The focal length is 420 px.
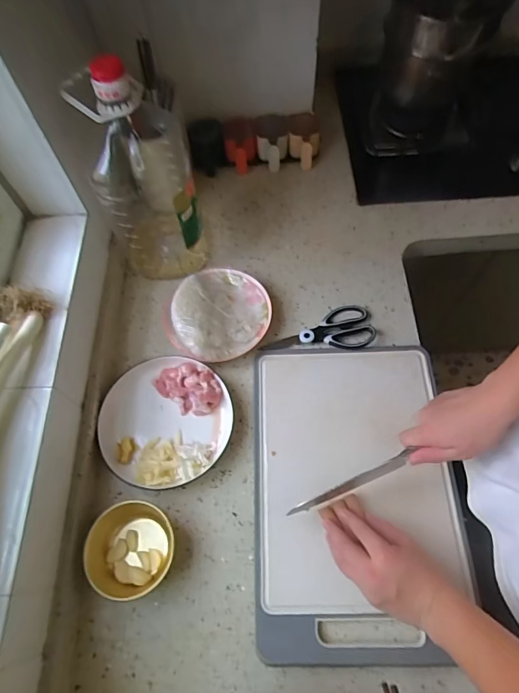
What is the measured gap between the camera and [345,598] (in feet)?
1.781

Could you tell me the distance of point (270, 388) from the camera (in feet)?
2.221

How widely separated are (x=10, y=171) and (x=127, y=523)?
0.525 metres

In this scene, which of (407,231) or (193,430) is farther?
(407,231)

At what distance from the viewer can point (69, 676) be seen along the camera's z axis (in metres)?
0.508

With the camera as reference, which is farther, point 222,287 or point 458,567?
point 222,287

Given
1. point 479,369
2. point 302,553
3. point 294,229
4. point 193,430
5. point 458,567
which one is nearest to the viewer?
point 458,567

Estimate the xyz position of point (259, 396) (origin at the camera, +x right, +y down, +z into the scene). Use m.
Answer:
(0.000, 0.080, 0.674)

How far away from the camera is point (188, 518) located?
59.9cm

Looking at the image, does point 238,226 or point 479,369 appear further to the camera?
point 479,369

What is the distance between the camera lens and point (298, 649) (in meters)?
0.508

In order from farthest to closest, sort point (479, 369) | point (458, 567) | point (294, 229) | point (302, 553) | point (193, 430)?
point (479, 369), point (294, 229), point (193, 430), point (302, 553), point (458, 567)

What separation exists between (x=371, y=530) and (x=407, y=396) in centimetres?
22.7

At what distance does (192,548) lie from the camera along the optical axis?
583 millimetres

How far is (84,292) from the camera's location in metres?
0.671

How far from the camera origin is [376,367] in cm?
68.2

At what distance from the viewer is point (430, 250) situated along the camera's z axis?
32.06 inches

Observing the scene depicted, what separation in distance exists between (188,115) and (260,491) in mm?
1279

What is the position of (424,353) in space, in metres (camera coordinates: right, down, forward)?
(0.271, 0.011, 0.685)

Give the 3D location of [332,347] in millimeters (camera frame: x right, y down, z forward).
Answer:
(122, 1, 697)

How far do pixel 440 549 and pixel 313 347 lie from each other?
33.8 centimetres

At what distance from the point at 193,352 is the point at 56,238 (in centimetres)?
28.0

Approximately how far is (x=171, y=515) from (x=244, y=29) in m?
1.093
